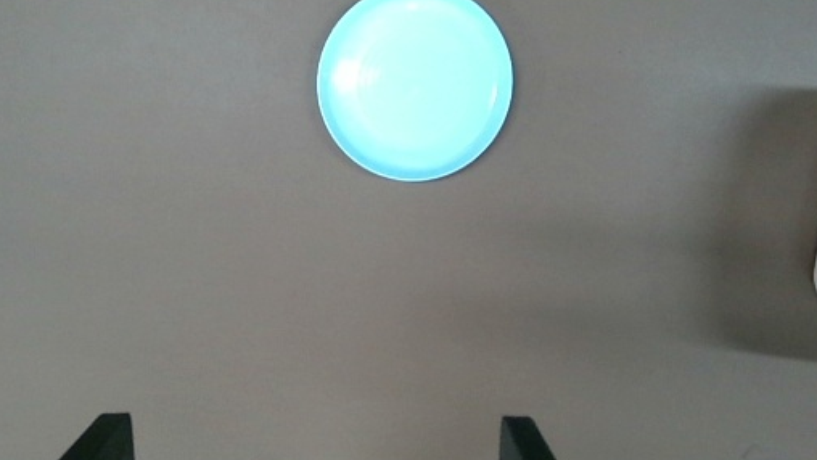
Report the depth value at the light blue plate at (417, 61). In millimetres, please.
602 millimetres.

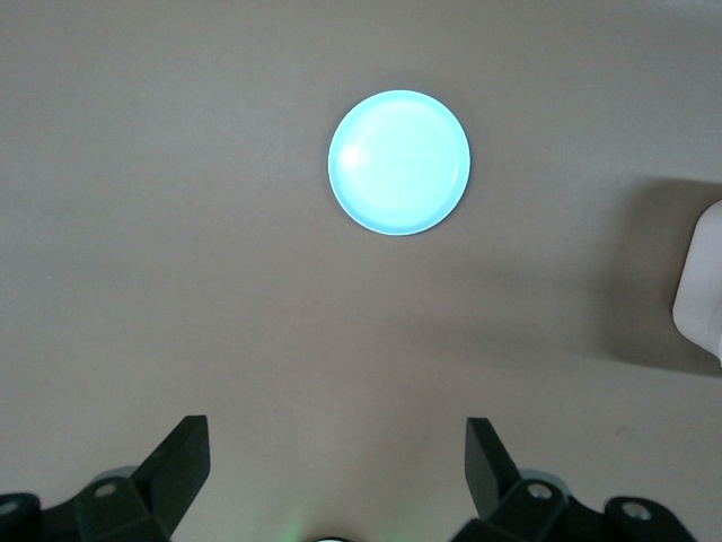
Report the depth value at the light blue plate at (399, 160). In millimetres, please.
585 millimetres.

